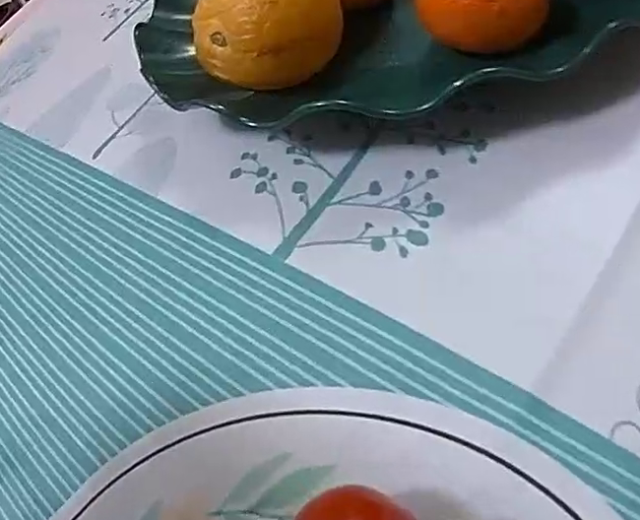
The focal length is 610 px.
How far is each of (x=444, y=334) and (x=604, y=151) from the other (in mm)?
79

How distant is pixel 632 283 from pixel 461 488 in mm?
70

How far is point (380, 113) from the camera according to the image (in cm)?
17.4

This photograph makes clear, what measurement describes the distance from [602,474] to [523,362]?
3.4cm

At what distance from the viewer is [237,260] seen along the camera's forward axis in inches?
7.57

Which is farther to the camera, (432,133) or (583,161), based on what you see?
(432,133)

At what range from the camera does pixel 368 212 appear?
18.5 cm

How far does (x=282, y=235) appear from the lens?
0.191 meters

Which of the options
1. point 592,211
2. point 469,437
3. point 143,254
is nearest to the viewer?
point 469,437

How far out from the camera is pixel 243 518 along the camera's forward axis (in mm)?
142

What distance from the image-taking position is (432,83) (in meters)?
0.196

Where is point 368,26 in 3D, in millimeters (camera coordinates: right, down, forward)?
(18, -97, 235)

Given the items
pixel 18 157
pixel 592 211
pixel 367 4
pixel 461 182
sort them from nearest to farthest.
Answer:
pixel 592 211
pixel 461 182
pixel 367 4
pixel 18 157

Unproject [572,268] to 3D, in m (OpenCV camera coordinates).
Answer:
(0.067, 0.000, 0.151)

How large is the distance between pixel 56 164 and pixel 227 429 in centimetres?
18.2

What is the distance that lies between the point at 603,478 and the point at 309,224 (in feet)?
0.376

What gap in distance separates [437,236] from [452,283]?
0.017m

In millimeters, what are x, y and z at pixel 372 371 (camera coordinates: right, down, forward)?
(14, 29, 153)

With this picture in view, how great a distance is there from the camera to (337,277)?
0.175m

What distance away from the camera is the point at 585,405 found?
12.9 centimetres

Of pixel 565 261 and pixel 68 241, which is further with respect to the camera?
pixel 68 241

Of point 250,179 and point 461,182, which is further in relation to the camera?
point 250,179

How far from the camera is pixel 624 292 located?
0.142 meters
